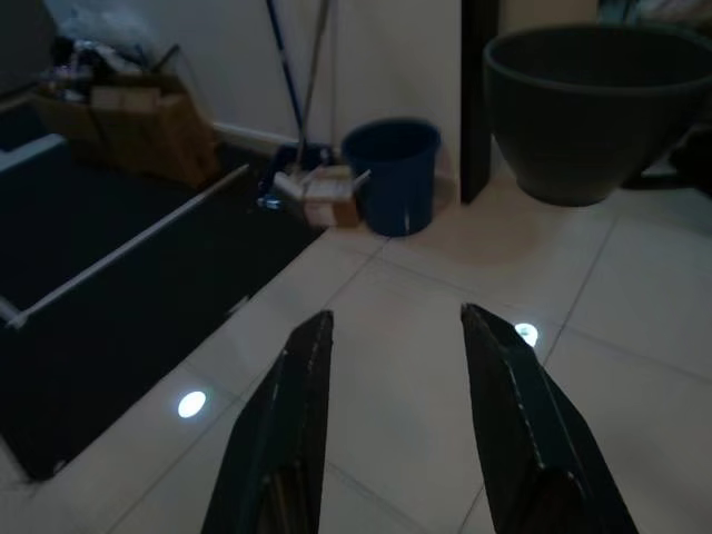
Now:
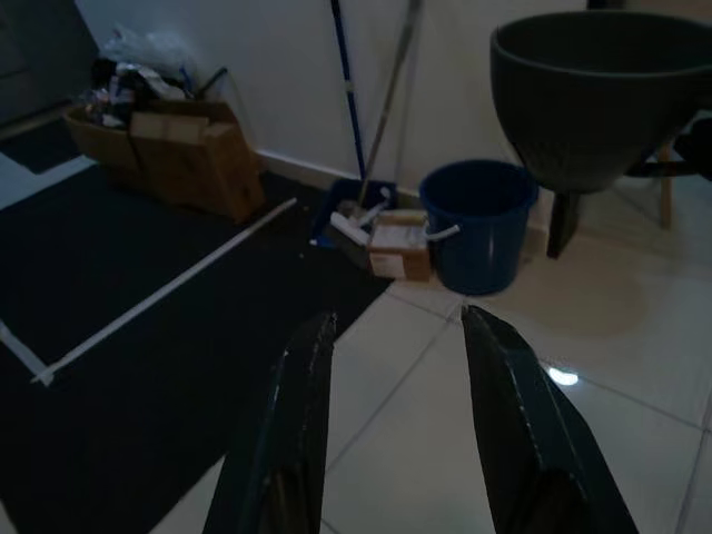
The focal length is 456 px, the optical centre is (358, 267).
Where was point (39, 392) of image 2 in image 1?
[13, 333]
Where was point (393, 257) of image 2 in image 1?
[324, 206]
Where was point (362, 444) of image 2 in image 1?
hidden
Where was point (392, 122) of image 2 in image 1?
[323, 88]
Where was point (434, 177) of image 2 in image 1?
[356, 134]
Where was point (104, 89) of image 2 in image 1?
[64, 66]
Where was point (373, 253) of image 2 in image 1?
[307, 203]
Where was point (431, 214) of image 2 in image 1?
[352, 165]
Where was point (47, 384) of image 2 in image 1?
[19, 327]
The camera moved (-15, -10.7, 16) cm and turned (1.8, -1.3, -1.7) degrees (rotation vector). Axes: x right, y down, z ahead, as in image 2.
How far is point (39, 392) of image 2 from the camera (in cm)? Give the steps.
Same point in image 1: (13, 333)
Lens distortion: small
With the camera's turn undone = (13, 333) rotated by (-1.8, 1.3, 1.7) degrees = (25, 336)
Shift in y = 336 - 392 = -56 px
Pixels from centre = 336 - 267 = 69 px
Depth = (focal length * move down - pixels from centre * move ahead) / shift = (456 * (-10.7) - 69 * 16) / (-56) = (-4879.2 - 1104) / (-56) = -5983.2 / (-56) = 106.8 cm
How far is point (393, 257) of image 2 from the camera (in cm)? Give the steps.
Same point in image 1: (324, 206)
Lens distortion: small
With the camera's turn undone = (324, 206) rotated by (-1.8, 1.3, 1.7) degrees = (336, 220)
Shift in x = 336 - 393 = -57 px
Pixels from centre = 336 - 358 = -22 px
Depth = (focal length * move right - pixels from centre * move ahead) / shift = (456 * (-15) - (-22) * 16) / (-57) = (-6840 - (-352)) / (-57) = -6488 / (-57) = 113.8 cm
